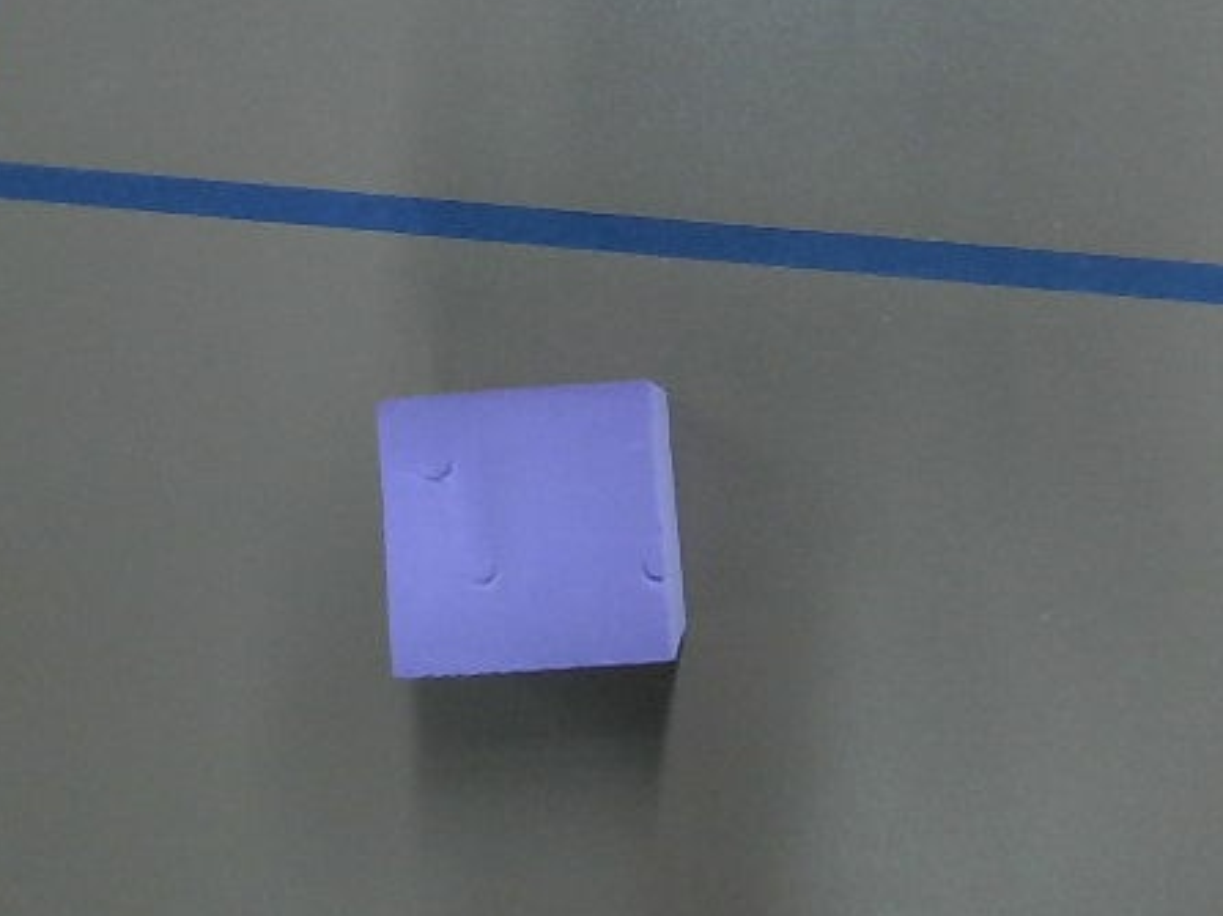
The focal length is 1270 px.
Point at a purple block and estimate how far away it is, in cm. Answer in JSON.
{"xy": [530, 497], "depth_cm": 27.3}
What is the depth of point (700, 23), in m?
0.337
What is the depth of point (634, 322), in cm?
33.4
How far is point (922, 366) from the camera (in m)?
0.327
